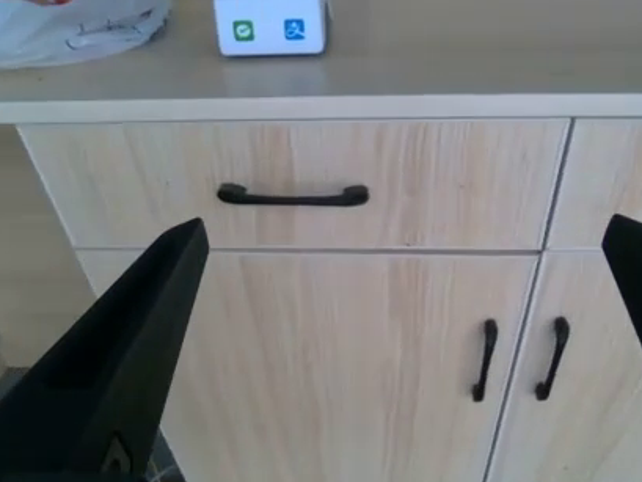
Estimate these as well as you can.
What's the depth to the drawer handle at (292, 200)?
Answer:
433 mm
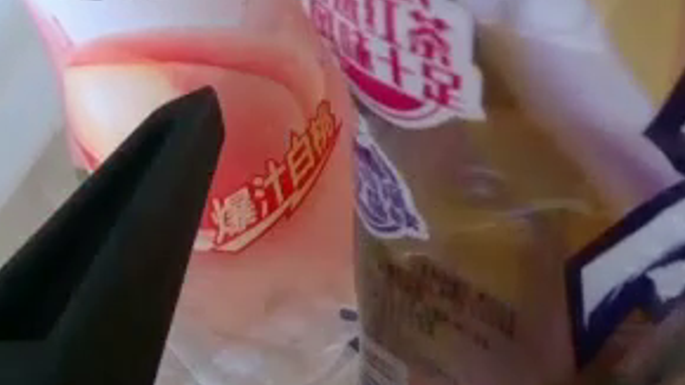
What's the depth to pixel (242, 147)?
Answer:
133 mm
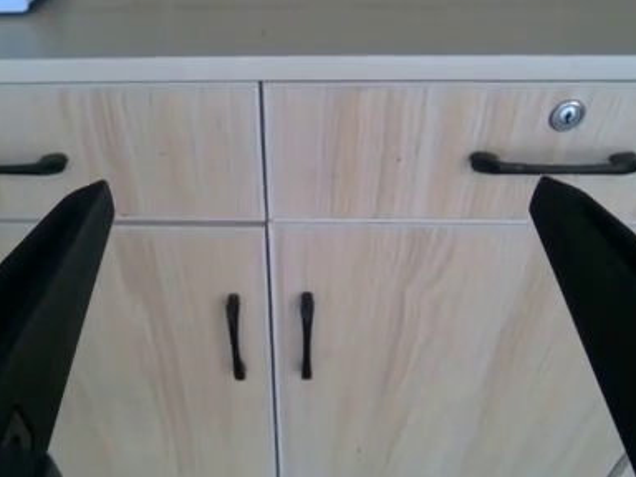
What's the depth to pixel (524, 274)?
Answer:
520 mm
